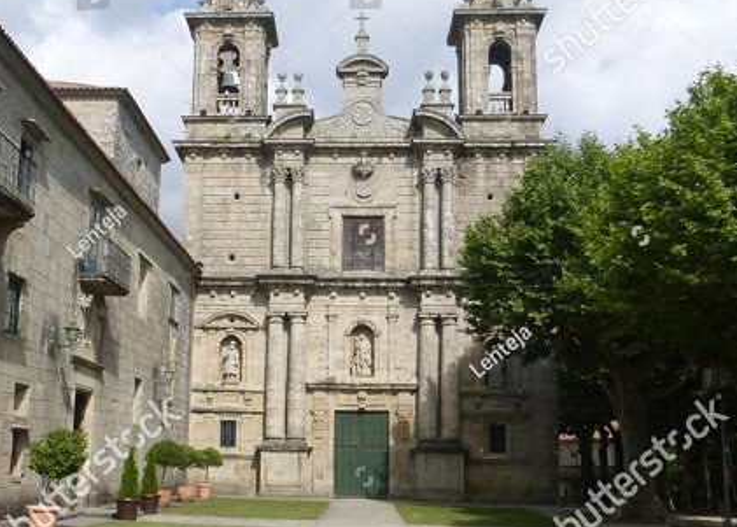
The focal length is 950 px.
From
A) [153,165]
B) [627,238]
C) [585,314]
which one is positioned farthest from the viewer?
[153,165]

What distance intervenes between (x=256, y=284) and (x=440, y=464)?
10588 millimetres

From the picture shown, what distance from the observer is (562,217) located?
29252mm

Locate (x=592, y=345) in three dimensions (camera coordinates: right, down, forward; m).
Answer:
(7.04, 2.59, 30.10)

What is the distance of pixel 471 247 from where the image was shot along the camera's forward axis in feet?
107

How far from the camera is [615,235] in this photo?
64.3ft

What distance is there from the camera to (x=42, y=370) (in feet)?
70.7

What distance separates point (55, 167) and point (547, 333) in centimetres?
1579

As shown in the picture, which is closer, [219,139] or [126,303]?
[126,303]

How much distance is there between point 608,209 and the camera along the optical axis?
20784 millimetres

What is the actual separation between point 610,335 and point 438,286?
50.9 feet

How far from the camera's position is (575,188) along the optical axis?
29.8 metres

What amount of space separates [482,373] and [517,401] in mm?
1784

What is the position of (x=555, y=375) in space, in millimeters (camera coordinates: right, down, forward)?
(7594, 4546, 38798)

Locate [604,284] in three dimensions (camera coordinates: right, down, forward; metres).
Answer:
(5.42, 0.48, 22.01)

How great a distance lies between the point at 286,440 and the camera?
3792cm

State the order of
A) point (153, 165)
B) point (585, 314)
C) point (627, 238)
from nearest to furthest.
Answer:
point (627, 238)
point (585, 314)
point (153, 165)

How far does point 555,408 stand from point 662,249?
68.7 feet

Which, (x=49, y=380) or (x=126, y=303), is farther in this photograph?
(x=126, y=303)

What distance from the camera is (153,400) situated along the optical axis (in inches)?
1280

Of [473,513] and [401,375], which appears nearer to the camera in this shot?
[473,513]

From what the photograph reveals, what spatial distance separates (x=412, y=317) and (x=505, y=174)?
7.20m

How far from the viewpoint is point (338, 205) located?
40731 millimetres
